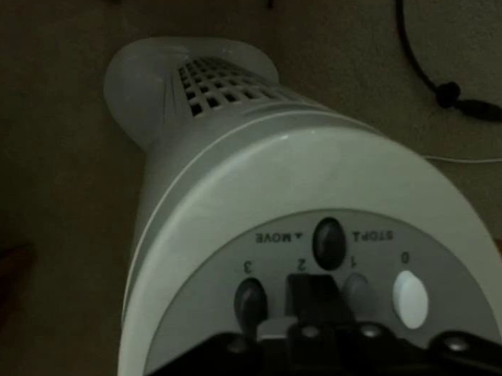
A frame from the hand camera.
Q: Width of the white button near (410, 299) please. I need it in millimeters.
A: 12 millimeters
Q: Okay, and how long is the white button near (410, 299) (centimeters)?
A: 1.9 centimeters
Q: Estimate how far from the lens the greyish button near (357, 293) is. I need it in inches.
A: 6.6 inches
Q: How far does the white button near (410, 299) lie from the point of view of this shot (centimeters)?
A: 17.2 centimeters
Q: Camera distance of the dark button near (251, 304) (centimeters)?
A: 16.6 centimeters
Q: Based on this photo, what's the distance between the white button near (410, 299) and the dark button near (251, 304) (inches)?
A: 2.1 inches
